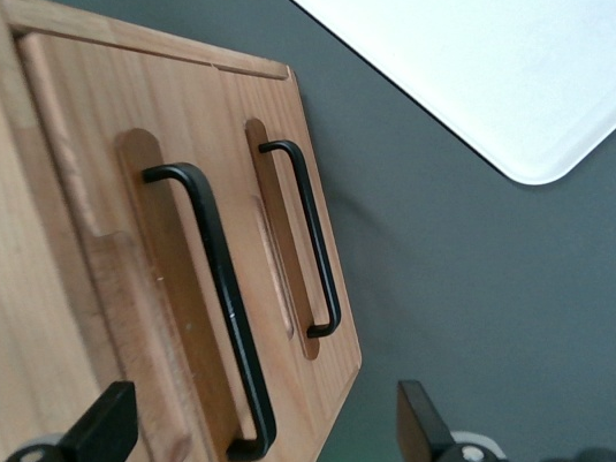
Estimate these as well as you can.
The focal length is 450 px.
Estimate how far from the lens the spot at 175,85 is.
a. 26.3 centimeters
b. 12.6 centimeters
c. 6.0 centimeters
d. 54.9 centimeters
a.
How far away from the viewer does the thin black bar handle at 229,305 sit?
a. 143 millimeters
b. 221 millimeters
b.
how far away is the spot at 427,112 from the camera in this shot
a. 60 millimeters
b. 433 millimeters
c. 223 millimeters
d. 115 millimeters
b.
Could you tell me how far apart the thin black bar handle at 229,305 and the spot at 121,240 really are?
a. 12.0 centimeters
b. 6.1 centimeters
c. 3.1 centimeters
b.
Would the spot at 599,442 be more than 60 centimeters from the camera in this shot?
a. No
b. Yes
a.
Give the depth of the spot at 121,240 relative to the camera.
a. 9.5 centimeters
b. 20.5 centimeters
b.
